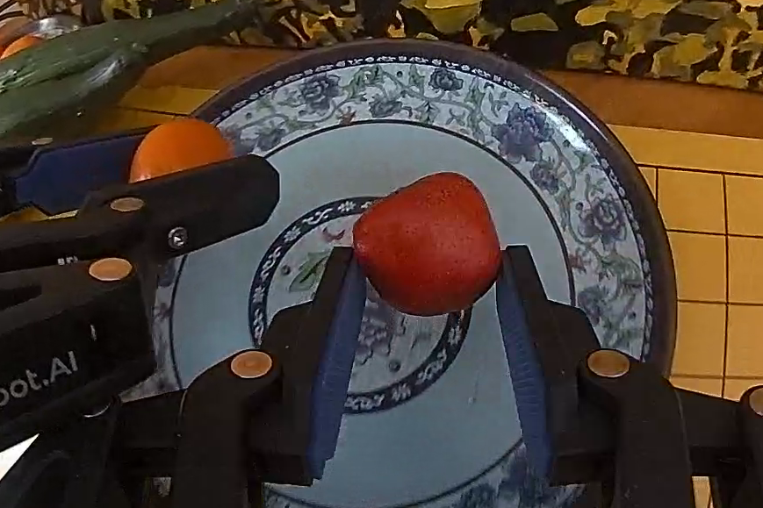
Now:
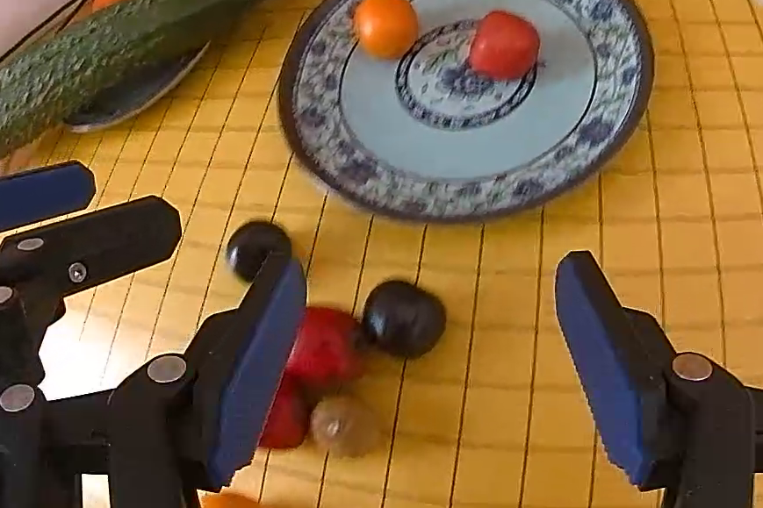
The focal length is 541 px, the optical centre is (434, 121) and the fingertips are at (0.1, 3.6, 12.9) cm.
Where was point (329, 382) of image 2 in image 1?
out of view
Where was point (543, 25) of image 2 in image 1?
[503, 219]
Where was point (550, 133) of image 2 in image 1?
[465, 460]
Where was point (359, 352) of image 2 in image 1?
out of view
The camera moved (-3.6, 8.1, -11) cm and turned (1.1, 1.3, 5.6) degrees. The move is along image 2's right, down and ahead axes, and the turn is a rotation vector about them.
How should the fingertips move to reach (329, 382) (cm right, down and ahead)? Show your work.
Same point in image 1: out of view, so can't triangulate
Depth ≈ 16.6 cm
Right of the camera ≈ -3.6 cm
Down from the camera ≈ 8.8 cm
From the fingertips = (right, down, depth) - fingertips = (-3.6, 8.8, 16.6) - (0.1, 3.6, 12.9) = (-3.7, 5.2, 3.7) cm
Is that point where the fingertips would close? no
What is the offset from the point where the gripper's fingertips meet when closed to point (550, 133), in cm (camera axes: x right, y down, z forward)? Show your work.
Same point in image 1: (465, 460)
Lens distortion: too large to triangulate
Depth ≈ 22.7 cm
Right of the camera = (x - centre x) · depth / focal length = (550 - 434) · 22.7 / 541 = 4.9 cm
Down from the camera = (y - centre y) · depth / focal length = (133 - 121) · 22.7 / 541 = 0.5 cm
From the fingertips = (right, down, depth) - fingertips = (4.9, 0.5, 22.7) - (0.1, 3.6, 12.9) = (4.8, -3.1, 9.8) cm
Is that point where the fingertips would close? no
